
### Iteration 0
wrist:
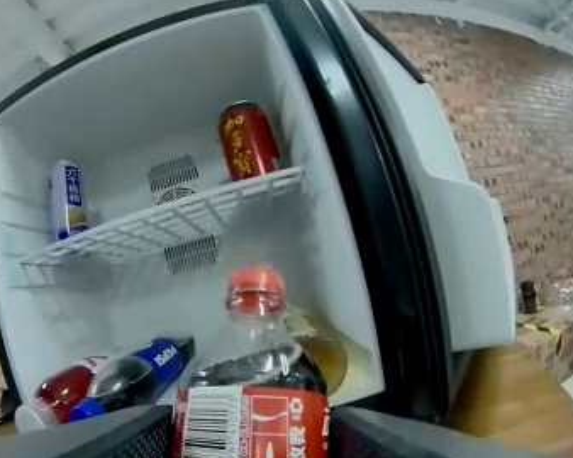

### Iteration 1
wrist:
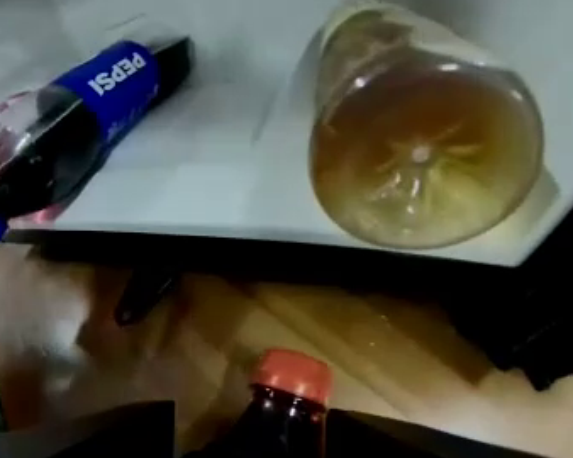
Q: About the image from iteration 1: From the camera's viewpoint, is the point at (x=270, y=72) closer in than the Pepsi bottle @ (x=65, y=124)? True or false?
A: False.
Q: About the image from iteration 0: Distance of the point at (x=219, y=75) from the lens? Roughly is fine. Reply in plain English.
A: Roughly 358 mm.
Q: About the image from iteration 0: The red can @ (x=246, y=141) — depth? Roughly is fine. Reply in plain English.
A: 316 mm or so.
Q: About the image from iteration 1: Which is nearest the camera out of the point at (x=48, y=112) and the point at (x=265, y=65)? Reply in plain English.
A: The nearer one is the point at (x=48, y=112).
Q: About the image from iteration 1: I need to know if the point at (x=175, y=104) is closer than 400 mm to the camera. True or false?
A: True.
